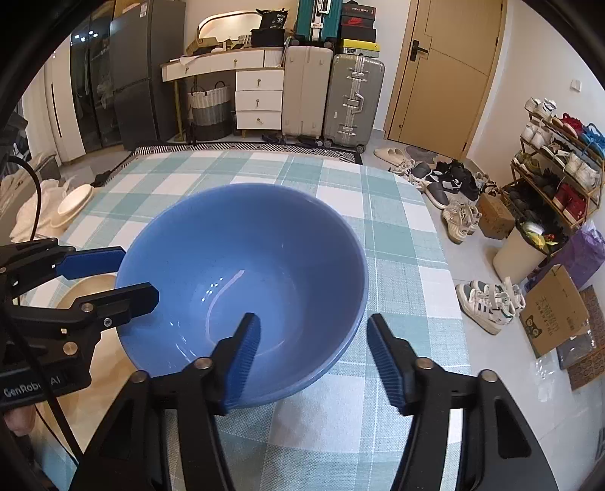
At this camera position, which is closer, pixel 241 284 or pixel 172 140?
pixel 241 284

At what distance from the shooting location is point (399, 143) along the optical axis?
2.109 m

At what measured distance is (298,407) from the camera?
0.186 metres

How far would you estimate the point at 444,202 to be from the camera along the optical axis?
1.339 metres

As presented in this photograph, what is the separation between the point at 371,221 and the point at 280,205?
0.201 metres

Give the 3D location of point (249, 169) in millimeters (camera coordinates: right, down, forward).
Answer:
(-133, -192, 445)

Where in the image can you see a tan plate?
(95, 287)

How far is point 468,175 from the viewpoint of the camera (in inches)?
58.56

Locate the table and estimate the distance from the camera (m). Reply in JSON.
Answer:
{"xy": [397, 264], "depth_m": 0.314}

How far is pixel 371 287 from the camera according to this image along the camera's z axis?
285 mm

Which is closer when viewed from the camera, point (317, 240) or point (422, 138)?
point (317, 240)

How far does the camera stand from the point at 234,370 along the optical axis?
0.250 feet

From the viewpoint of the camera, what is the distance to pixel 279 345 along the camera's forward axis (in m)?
0.190

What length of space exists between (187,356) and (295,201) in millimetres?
166

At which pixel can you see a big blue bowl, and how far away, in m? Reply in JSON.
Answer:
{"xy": [242, 287], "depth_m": 0.223}

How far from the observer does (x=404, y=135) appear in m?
2.069

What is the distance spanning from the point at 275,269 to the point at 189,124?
238.0 cm

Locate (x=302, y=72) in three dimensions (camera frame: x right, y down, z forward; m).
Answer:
(-0.078, -1.372, 1.267)

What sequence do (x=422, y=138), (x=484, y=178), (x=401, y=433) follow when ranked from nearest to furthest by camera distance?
1. (x=401, y=433)
2. (x=484, y=178)
3. (x=422, y=138)

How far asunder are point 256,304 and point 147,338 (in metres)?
0.107
